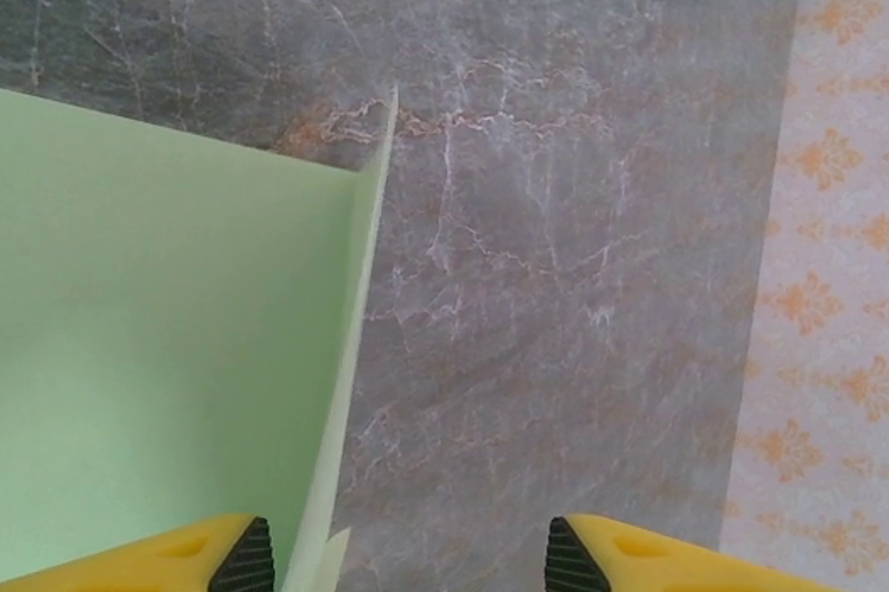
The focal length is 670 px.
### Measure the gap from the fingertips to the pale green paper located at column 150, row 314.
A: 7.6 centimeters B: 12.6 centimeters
A

